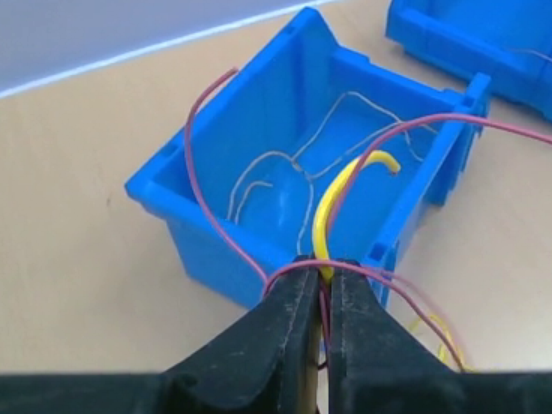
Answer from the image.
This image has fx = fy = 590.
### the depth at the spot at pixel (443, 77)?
About 0.555 m from the camera.

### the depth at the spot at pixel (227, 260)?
About 0.370 m from the camera.

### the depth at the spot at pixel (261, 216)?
About 0.465 m from the camera.

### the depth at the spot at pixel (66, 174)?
About 0.505 m from the camera.

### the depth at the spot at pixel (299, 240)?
About 0.446 m from the camera.

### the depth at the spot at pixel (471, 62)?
About 0.509 m from the camera.

